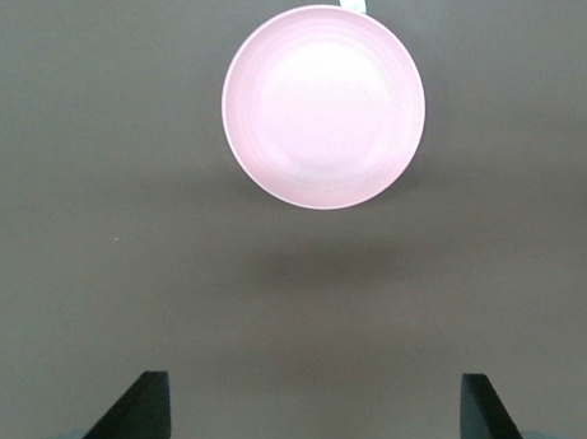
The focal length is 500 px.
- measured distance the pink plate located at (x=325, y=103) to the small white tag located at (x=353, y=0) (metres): 0.104
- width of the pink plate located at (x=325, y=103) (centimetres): 19.5
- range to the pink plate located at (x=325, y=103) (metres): 0.501
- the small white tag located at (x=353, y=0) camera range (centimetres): 48.3
